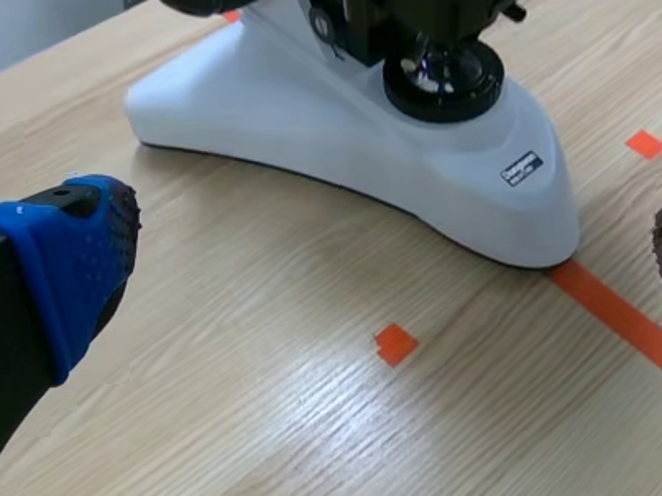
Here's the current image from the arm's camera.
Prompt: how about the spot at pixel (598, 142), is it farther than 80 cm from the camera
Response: no

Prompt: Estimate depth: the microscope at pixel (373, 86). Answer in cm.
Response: 34.9 cm

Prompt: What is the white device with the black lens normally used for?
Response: Magnifying tiny things

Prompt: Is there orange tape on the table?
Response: Yes, there is.

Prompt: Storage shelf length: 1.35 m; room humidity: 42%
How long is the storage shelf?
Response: 1.35 m

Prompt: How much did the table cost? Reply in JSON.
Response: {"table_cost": null, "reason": "can't tell from the photo"}

